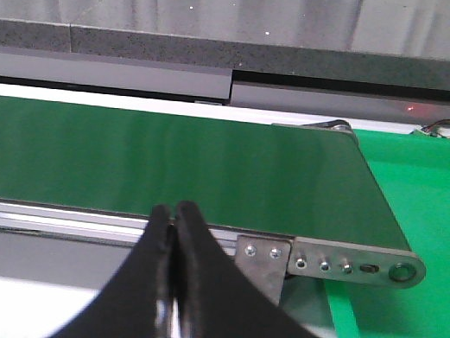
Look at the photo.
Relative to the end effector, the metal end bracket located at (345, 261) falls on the right.
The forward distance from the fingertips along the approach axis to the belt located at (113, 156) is 20.7 centimeters.
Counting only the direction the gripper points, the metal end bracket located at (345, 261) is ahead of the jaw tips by 12.1 centimeters.
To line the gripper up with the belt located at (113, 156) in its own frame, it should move 5.0 centimeters left and 7.4 centimeters down.
